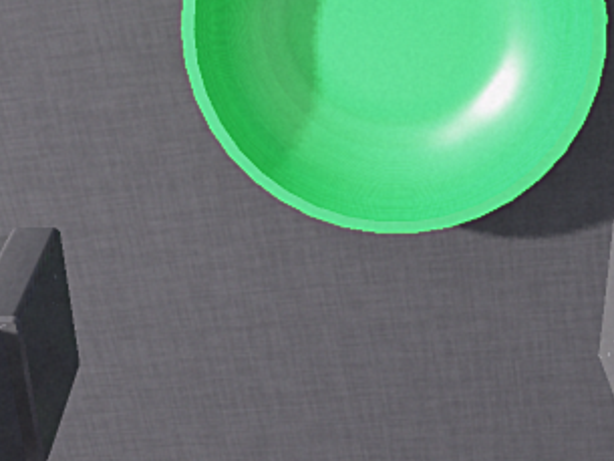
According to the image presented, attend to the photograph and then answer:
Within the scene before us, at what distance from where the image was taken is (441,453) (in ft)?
1.061

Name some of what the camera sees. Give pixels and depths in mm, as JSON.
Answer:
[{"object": "bowl", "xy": [393, 27], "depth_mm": 266}]

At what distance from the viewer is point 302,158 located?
272 mm

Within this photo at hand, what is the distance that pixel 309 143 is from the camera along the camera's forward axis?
27.4 centimetres

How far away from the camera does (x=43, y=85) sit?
0.291 m

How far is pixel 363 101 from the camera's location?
0.275 meters

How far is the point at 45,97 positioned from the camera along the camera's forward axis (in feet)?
0.960

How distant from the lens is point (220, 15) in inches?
10.13
